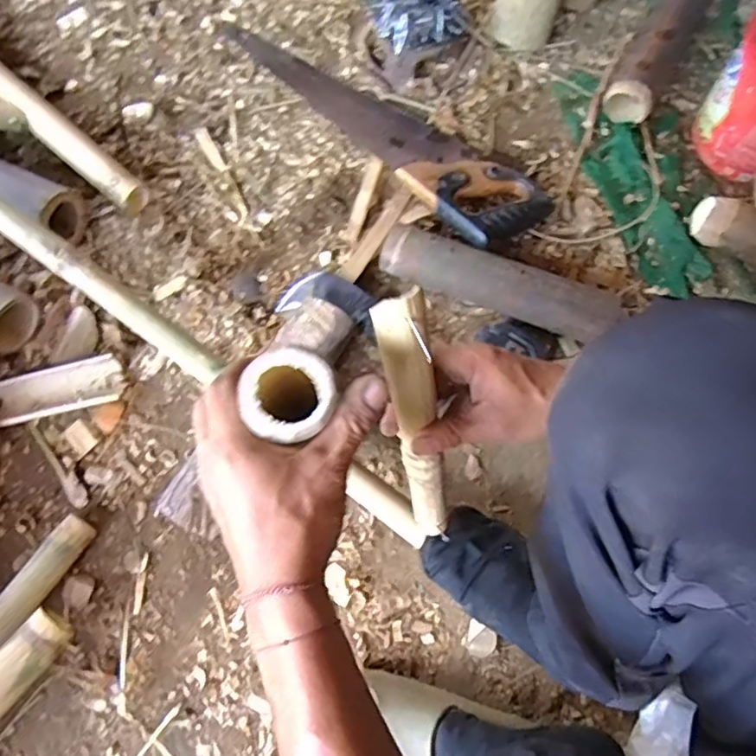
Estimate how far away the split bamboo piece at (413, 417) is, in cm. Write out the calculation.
Opposite edges: (395, 297), (427, 534)
True size: about 17.5 cm
Size in the image = sqrt((427 - 395)^2 + (534 - 297)^2) = 239 px
Focal length: about 600 px
Depth = focal length * true size / size in the image = 600 * 17.5 / 239 = 43.9 cm
